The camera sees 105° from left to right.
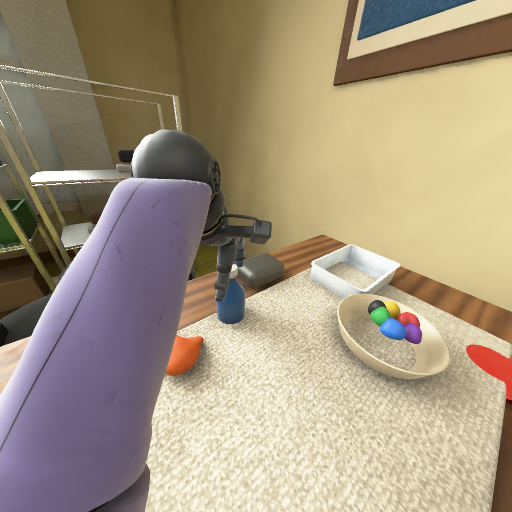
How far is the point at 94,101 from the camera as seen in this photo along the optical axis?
1.50m

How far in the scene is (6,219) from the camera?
1065mm

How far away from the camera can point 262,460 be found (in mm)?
219

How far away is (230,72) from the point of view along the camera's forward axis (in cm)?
134.4

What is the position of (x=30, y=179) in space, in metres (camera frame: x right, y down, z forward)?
(-1.139, -0.386, 0.976)

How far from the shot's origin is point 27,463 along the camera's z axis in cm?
6.6

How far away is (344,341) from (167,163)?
38.9 centimetres

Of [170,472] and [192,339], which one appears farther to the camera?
[192,339]

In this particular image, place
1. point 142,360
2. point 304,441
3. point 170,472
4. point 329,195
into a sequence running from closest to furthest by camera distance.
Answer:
point 142,360 < point 170,472 < point 304,441 < point 329,195

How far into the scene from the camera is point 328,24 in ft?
2.64

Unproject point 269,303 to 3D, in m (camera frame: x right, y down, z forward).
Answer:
(0.030, 0.107, 0.437)

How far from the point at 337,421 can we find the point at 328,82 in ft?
3.89

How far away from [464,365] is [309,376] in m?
0.27

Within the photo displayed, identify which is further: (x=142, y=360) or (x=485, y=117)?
(x=485, y=117)

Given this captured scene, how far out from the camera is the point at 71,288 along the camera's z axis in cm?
9.5

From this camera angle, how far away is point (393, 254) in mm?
846

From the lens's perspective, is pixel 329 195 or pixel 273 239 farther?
pixel 273 239

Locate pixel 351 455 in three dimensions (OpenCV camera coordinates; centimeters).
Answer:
(11.1, 23.3, 22.6)

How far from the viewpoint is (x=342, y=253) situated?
599 mm

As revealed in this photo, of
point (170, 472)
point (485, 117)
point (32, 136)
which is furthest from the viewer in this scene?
point (32, 136)

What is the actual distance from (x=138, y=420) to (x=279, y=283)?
1.404 ft

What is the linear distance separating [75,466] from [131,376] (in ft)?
0.10

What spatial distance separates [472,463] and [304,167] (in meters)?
1.13
